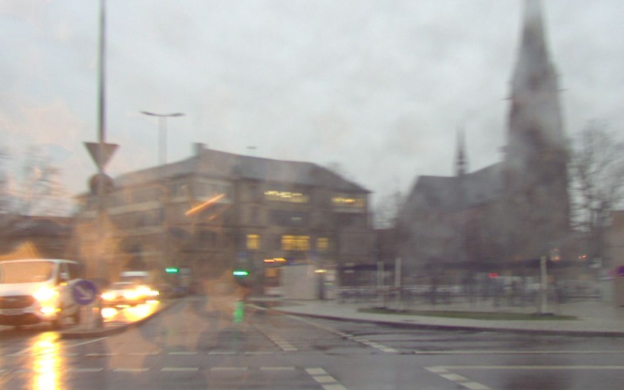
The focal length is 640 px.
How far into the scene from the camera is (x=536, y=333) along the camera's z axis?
1571 centimetres

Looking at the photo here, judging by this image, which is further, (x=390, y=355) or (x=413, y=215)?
(x=413, y=215)

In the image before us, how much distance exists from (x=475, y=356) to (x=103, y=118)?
11.1 meters

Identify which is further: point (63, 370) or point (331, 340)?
point (63, 370)

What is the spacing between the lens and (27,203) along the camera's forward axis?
67001 millimetres

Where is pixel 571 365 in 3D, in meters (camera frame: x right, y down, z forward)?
(3.89, 2.47, 9.10)

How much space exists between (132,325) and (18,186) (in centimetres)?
5439

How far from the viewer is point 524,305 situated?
34.9 metres

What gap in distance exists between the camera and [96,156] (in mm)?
16742

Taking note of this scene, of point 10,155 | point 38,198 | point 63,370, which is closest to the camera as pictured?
point 63,370

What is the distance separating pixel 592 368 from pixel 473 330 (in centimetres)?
807

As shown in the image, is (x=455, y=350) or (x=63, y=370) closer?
(x=455, y=350)

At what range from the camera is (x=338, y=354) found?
1073 centimetres

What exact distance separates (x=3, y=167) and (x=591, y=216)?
219 feet

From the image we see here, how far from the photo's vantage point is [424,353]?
36.2 feet

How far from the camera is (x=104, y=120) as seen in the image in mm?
16727

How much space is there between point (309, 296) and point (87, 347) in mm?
38855

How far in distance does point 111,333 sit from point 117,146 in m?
4.73

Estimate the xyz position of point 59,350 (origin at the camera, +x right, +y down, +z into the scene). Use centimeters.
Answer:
(-463, 281, 1197)

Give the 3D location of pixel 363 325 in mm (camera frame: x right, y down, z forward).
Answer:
(1713, 4113, 20387)

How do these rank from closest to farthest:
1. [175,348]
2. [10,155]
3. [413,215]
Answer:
1. [175,348]
2. [413,215]
3. [10,155]

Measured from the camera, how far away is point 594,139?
76314 mm

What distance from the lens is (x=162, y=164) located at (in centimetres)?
4351
